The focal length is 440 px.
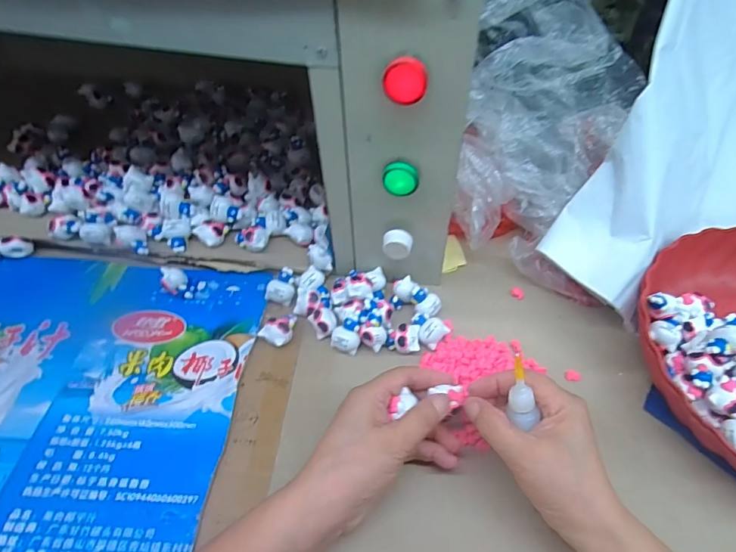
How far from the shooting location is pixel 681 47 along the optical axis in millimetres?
397

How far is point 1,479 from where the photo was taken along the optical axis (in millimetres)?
350

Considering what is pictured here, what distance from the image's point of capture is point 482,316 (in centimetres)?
42.5

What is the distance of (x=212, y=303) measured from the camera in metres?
0.443

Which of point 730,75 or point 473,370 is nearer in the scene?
point 473,370

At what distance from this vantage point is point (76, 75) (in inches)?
25.35

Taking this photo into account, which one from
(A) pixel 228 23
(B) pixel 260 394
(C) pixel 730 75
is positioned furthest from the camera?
(C) pixel 730 75

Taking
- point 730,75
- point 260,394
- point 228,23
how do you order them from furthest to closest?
point 730,75 > point 260,394 > point 228,23

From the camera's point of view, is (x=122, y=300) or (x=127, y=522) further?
(x=122, y=300)

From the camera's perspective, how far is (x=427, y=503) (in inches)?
12.38

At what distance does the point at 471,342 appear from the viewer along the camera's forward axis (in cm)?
40.2

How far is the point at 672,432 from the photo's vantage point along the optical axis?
1.109ft

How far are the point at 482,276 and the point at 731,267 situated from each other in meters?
0.251

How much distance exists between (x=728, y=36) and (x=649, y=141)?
0.179 m

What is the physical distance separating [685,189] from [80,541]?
581 millimetres

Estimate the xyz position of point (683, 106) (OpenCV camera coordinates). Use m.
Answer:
(0.301, -0.162, 0.395)

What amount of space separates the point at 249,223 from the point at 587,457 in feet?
1.205

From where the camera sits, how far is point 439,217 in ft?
1.248

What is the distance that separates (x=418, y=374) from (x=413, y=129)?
180 mm

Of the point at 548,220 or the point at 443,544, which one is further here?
the point at 548,220

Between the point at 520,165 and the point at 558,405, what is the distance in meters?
0.242

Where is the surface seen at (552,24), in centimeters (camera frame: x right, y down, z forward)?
(18.5, -25.1, 42.6)

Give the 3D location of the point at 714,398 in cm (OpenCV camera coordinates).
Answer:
(26.3, 9.3, 31.2)
